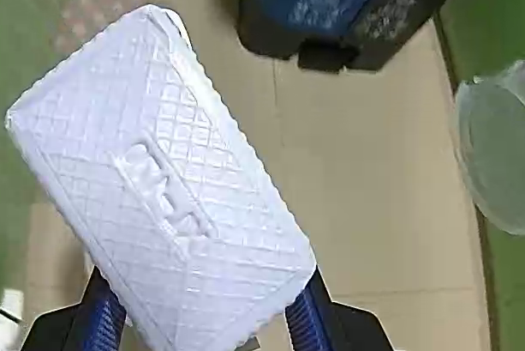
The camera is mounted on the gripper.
**Question:** How far does the white quilted plastic tray extend at its longest (cm)?
**Answer:** Probably 6.2 centimeters.

**Question:** Give me the width of the white quilted plastic tray, please. (in cm)
**Answer:** 3.6 centimeters or so.

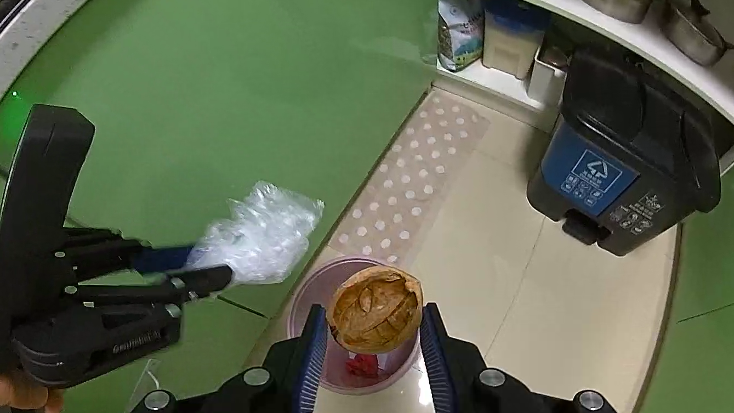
**Question:** Give me the width of the brown shell, please. (in cm)
**Answer:** 3.4 centimeters or so.

